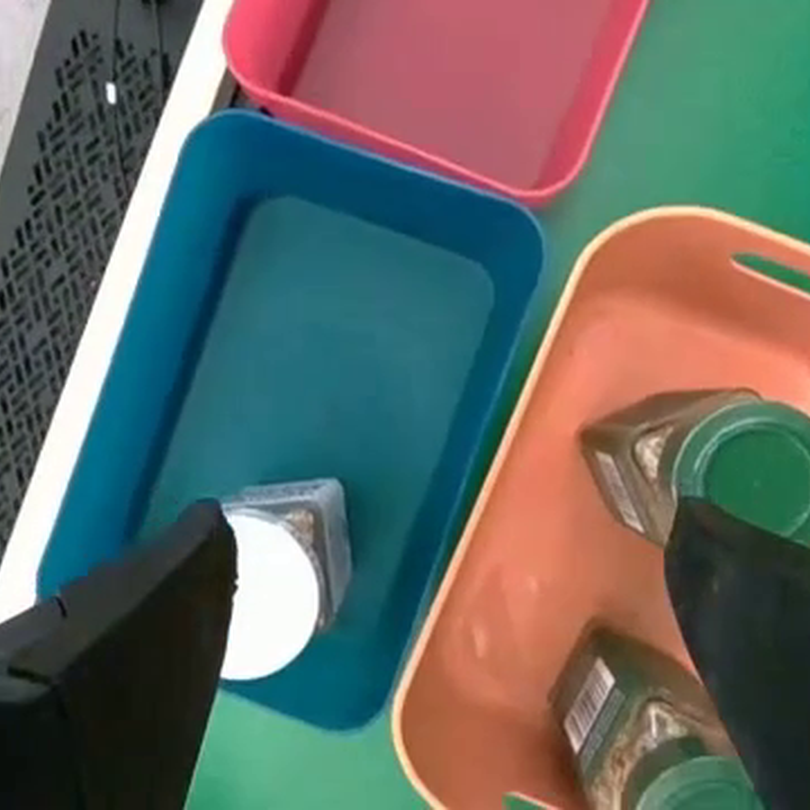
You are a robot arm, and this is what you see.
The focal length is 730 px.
Which way is the blue bin near x=331, y=293 from the fingertips, left or right, and how far? Use inches. Leave out the unit. Count left as positive.
1.3
After a 3.3 inches push forward along its pointing axis, is the end effector still shy of the blue bin near x=331, y=293? (yes/no)
Yes
